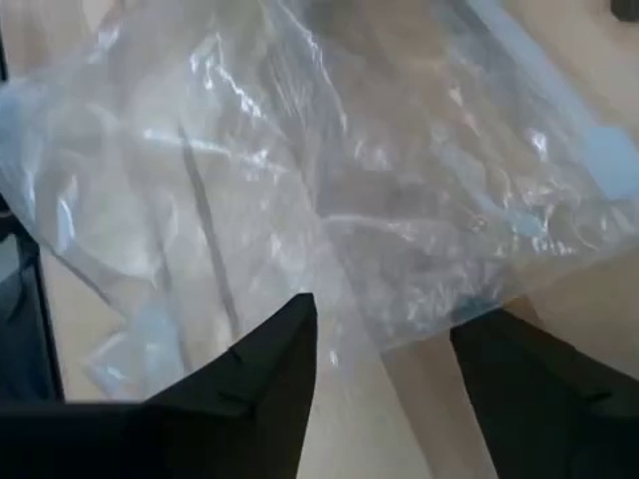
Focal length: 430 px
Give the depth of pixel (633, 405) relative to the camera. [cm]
5.2

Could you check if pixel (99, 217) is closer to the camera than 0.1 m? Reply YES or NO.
NO

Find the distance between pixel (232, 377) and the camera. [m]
0.063

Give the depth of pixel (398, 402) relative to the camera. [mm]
112

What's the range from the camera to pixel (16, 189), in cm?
26.2

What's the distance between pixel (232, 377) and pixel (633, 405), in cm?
5.4

